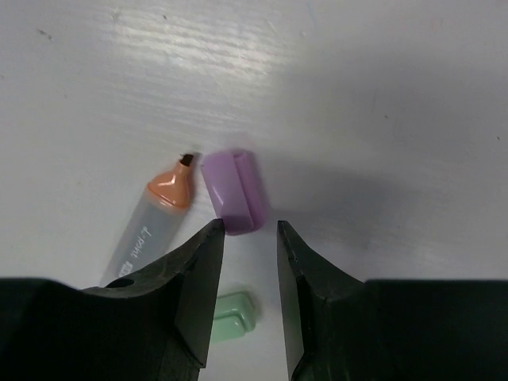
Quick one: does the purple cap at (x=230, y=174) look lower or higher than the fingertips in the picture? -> Higher.
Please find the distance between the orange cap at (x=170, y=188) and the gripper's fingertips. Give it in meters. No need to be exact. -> Roughly 0.04 m.
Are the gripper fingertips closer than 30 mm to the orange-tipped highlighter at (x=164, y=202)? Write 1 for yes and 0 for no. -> 0
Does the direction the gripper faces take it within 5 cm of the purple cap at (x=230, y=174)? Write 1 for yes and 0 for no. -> 1
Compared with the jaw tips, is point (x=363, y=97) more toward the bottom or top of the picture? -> Top.
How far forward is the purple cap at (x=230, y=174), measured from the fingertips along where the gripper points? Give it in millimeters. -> Roughly 17 mm.
